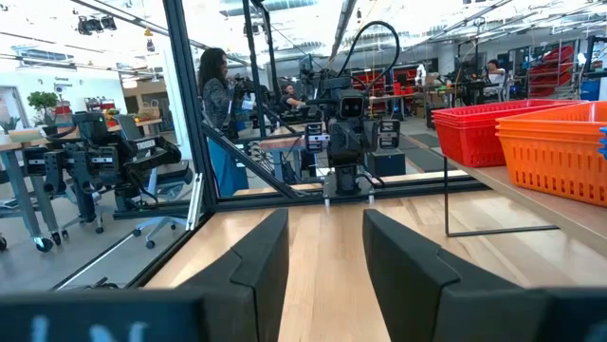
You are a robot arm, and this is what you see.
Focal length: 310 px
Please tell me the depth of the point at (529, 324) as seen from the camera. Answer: around 4.0 centimetres
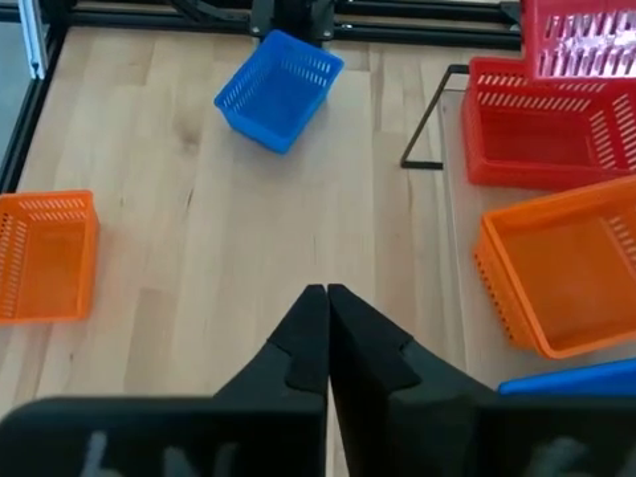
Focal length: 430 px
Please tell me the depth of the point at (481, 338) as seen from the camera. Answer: around 36.8 centimetres
